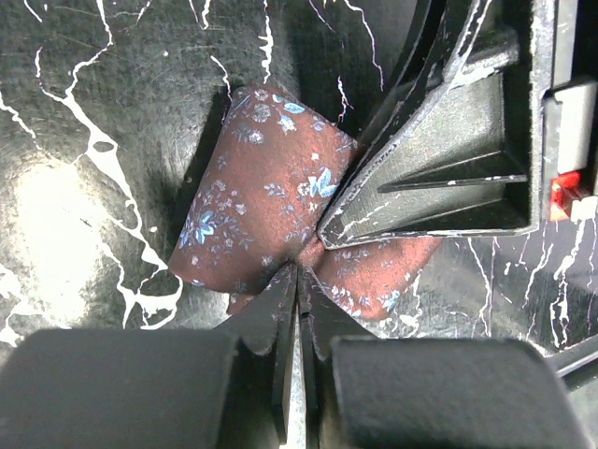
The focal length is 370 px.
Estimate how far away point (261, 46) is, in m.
0.155
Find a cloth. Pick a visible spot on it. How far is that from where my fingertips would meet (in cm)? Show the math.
Where the fingertips would meet: at (295, 275), depth ≈ 14.9 cm
Cloth: at (281, 159), depth ≈ 12.7 cm
Ahead = object depth - fingertip depth = 12.7 - 14.9 = -2.2 cm
Right of the fingertips ≈ -0.5 cm
Down from the fingertips ≈ -4.3 cm
Straight-line distance = √(ahead² + right² + down²) = √((-2.2)² + (-0.5)² + (-4.3)²) = 4.9 cm
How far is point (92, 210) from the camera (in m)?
0.144
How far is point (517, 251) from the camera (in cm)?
24.5
